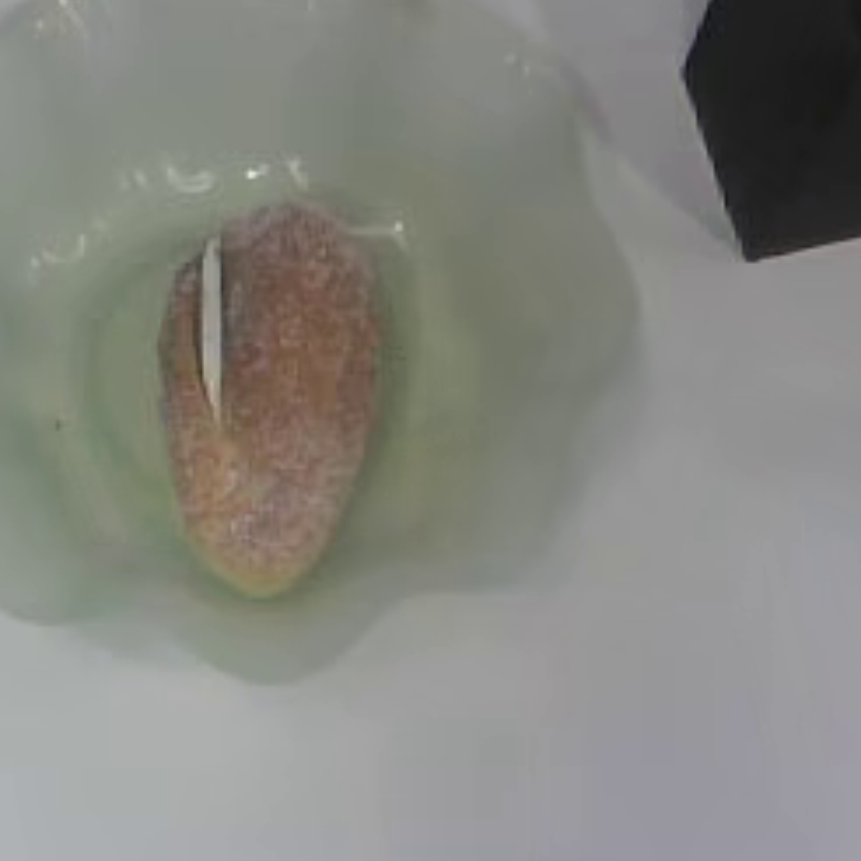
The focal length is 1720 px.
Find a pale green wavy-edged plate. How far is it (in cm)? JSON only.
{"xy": [152, 99], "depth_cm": 51.8}
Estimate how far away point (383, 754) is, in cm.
49.1
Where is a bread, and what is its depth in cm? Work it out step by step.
Position in the image: (267, 393)
Opposite edges: (269, 208), (269, 596)
Size in pixels = 596 - 208 = 388 px
Physical size ~ 10.9 cm
Depth = focal length * physical size / size in pixels = 1720 * 10.9 / 388 = 48.3 cm
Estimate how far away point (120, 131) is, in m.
0.520
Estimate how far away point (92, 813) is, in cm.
48.5
